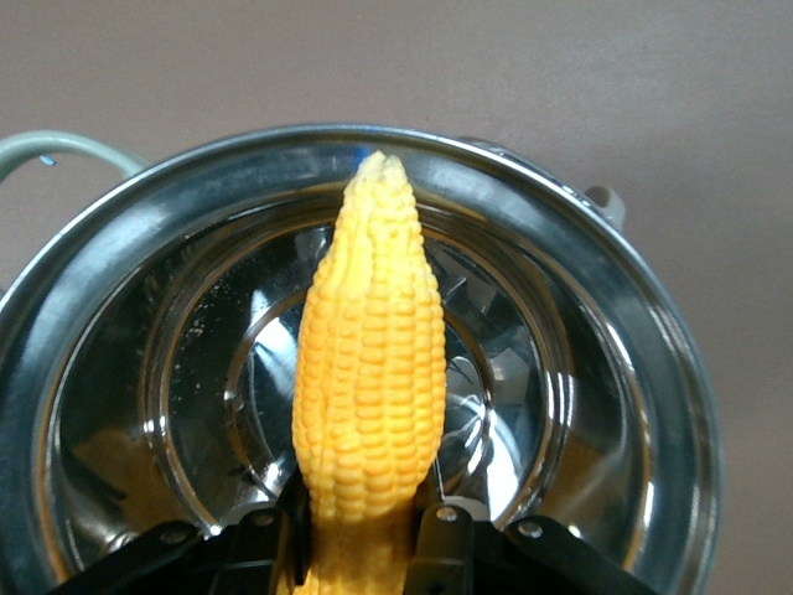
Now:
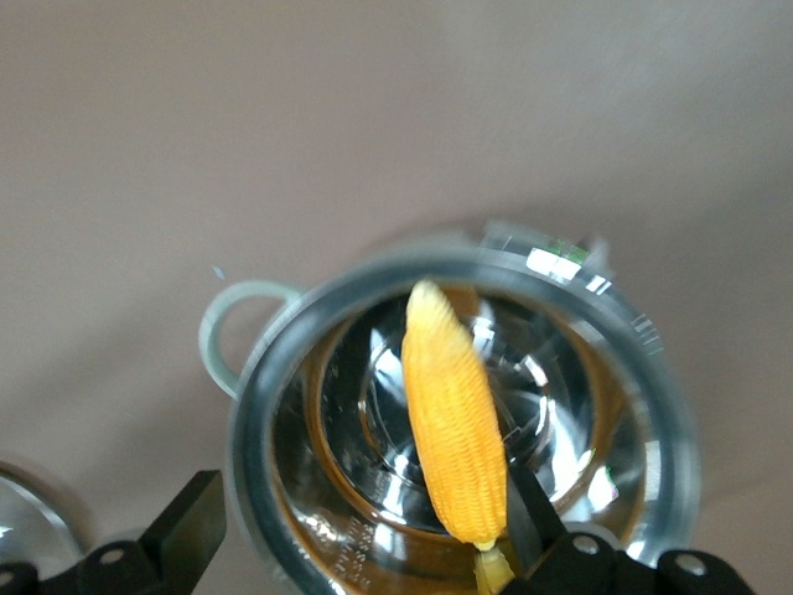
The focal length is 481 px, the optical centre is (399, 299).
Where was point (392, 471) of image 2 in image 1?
[259, 485]
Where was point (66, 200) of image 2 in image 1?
out of view
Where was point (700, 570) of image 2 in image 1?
on the gripper
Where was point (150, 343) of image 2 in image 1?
out of view
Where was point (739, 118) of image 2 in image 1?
[765, 98]
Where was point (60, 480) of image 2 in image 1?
out of view
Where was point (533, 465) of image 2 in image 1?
[454, 494]
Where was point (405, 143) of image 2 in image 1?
[359, 27]
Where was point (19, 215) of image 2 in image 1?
out of view
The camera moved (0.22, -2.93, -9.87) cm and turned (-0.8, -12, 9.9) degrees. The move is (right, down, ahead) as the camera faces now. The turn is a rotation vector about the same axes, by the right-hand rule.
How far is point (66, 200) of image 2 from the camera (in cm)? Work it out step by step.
Same point in image 1: out of view, so can't triangulate
Estimated depth ≈ 38.7 cm
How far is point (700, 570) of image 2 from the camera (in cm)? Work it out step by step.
Same point in image 1: it moves with the camera, so can't triangulate
Estimated depth ≈ 9.2 cm
